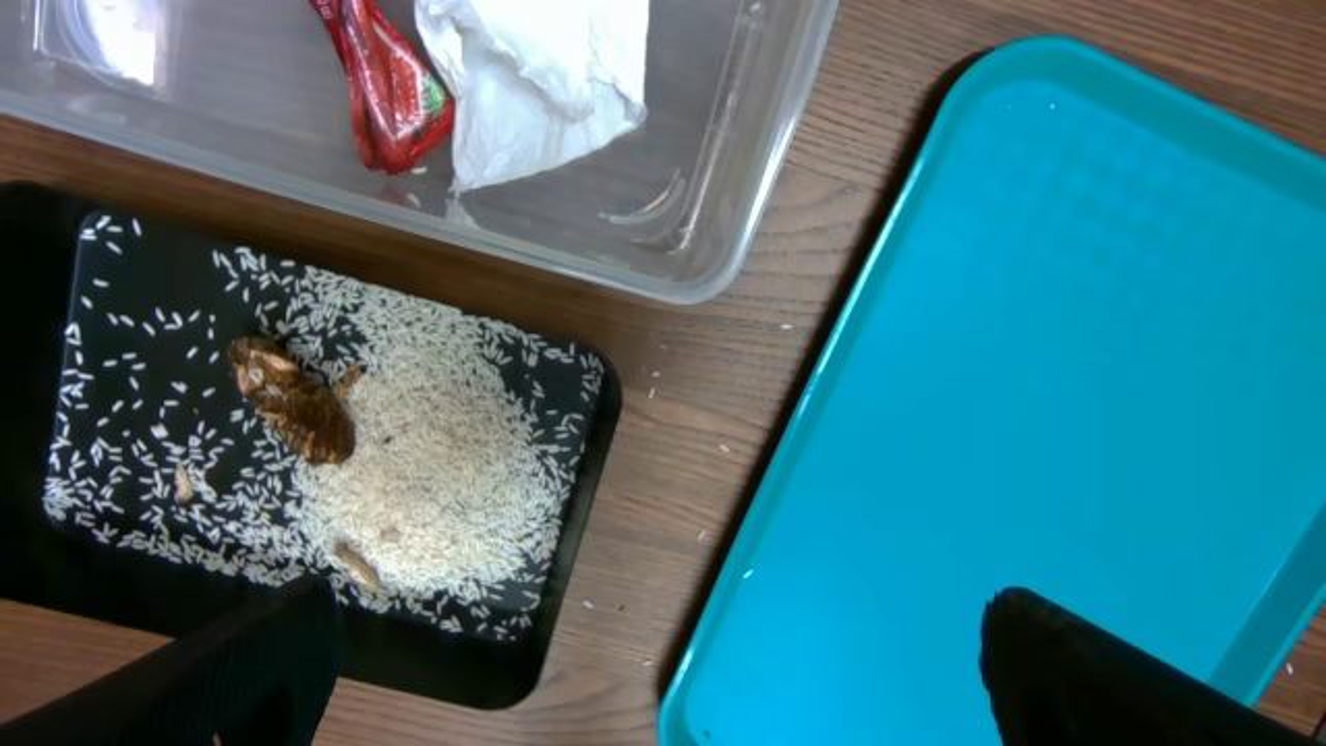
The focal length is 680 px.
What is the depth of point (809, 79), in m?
0.208
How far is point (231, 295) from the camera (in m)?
0.313
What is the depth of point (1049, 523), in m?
0.352
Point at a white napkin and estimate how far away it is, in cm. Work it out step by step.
Location: (535, 59)
Edges: (454, 95), (643, 95)
Size in pixels = 643 - 454 = 189 px
Real size ~ 7.7 cm
Distance from the camera = focal length * real size / size in pixels = 680 * 7.7 / 189 = 27.7 cm
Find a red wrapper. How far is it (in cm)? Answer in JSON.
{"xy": [402, 106], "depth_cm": 27.6}
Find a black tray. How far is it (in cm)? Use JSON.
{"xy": [67, 572], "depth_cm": 32.9}
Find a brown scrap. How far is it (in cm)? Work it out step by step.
Location: (301, 411)
Edges: (240, 341), (344, 456)
Size in pixels = sqrt((344 - 240)**2 + (456 - 341)**2) = 155 px
Real size ~ 7.0 cm
Distance from the camera = focal length * real size / size in pixels = 680 * 7.0 / 155 = 30.7 cm
